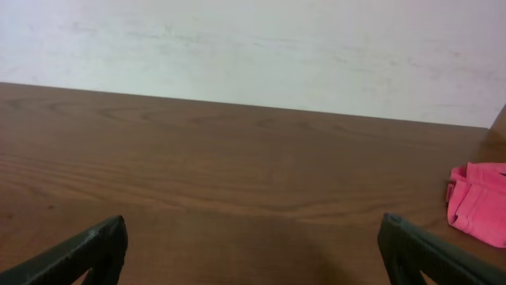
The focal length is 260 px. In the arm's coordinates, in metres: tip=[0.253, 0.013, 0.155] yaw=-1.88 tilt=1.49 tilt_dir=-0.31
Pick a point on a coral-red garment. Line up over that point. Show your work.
Coral-red garment: at (477, 186)
Going straight down, the gripper lands: below the picture
Offset right in the picture: about 0.326 m
Offset up in the picture: about 0.220 m
Picture right, in the arm's axes = (cos(yaw), sin(yaw)) = (cos(-1.88), sin(-1.88)) = (-0.304, -0.953)
Picture up, in the arm's axes = (-sin(yaw), cos(yaw)) = (0.953, -0.304)
Move = offset right * picture right + offset up * picture up = 0.326 * (-0.304, -0.953) + 0.220 * (0.953, -0.304) = (0.111, -0.378) m
New position = tip + move = (0.253, 0.013) + (0.111, -0.378) = (0.364, -0.365) m
Length of the move = sqrt(0.111^2 + (-0.378)^2) = 0.394 m
Lined up before moving (within 0.02 m)? 0.394 >= 0.02, so no
